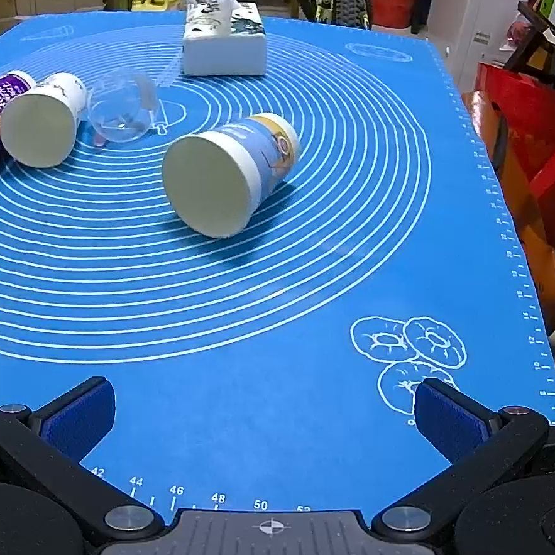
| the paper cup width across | 60 millimeters |
